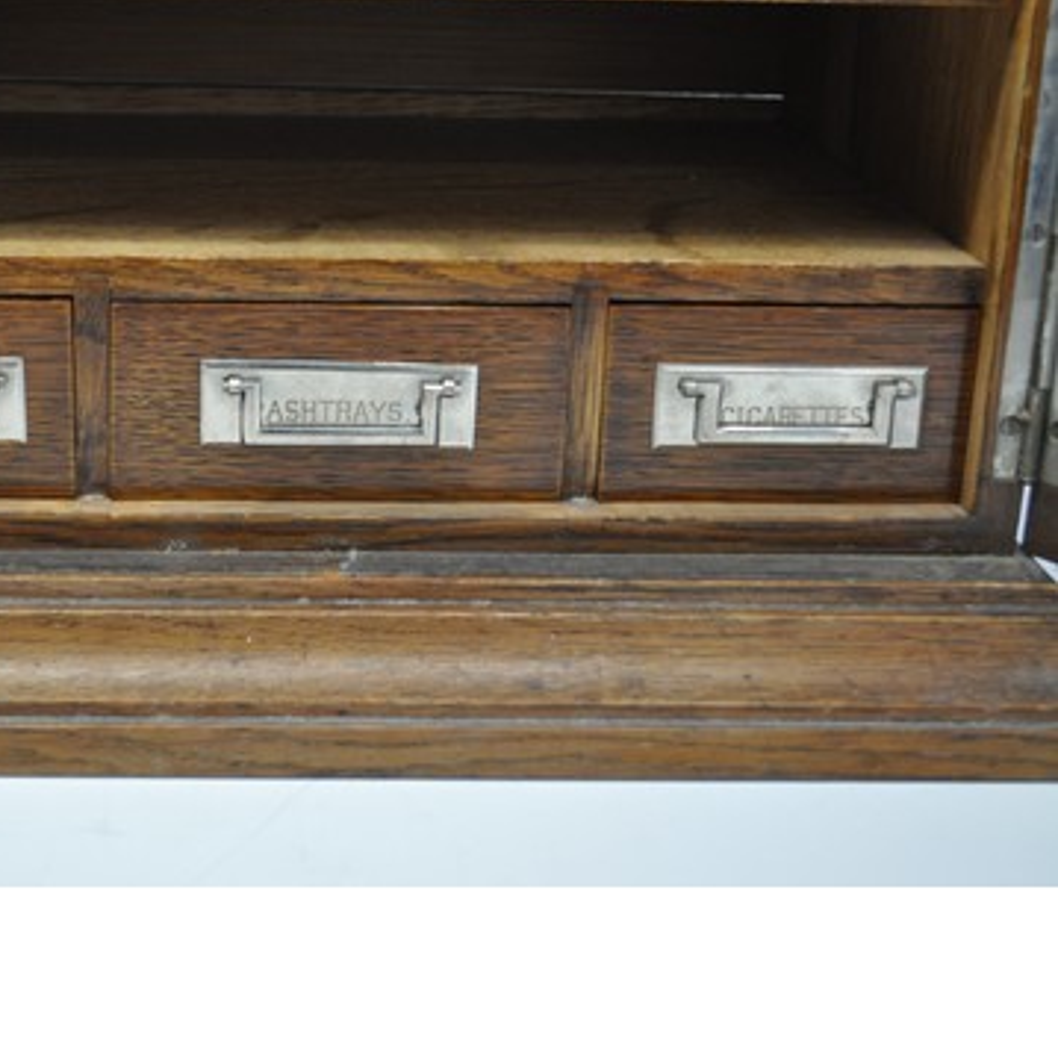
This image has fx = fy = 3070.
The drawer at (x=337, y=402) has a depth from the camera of 734 mm.
